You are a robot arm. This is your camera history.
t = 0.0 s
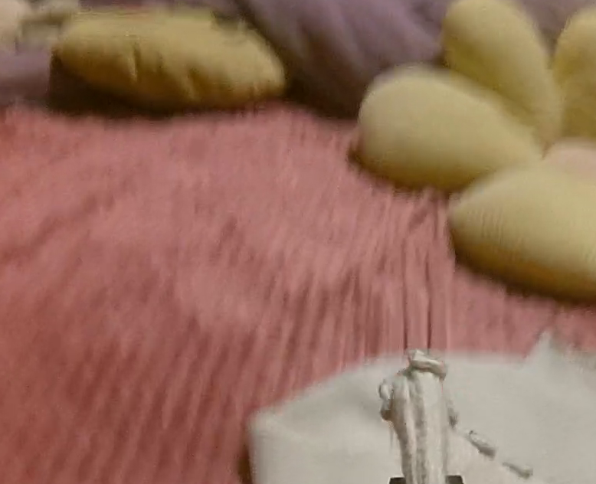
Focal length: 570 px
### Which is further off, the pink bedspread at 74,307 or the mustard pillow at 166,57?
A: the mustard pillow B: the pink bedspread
A

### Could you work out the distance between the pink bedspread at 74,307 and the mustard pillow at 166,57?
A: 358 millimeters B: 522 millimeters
A

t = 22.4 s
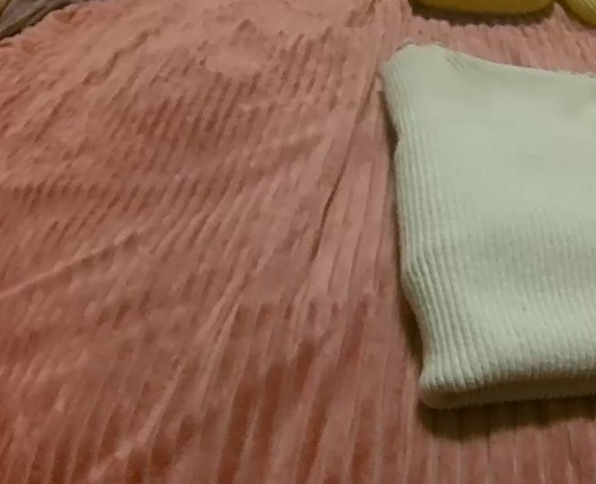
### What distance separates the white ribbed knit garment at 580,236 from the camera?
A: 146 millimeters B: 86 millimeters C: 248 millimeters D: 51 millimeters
C

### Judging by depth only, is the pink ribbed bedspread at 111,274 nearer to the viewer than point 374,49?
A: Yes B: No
A

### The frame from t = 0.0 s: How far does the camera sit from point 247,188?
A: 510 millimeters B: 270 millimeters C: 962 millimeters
A

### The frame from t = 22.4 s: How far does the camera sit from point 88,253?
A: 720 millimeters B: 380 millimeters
B

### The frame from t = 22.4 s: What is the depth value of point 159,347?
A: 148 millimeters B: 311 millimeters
B

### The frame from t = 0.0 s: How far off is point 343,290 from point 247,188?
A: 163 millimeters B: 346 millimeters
A

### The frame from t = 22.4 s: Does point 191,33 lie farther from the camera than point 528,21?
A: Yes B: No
A

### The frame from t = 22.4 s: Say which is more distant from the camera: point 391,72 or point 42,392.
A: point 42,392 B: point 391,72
B

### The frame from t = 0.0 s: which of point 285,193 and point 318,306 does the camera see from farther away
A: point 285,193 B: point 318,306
A

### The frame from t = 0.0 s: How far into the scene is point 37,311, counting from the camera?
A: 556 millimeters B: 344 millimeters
B

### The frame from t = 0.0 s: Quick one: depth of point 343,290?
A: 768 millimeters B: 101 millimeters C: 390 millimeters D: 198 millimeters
C

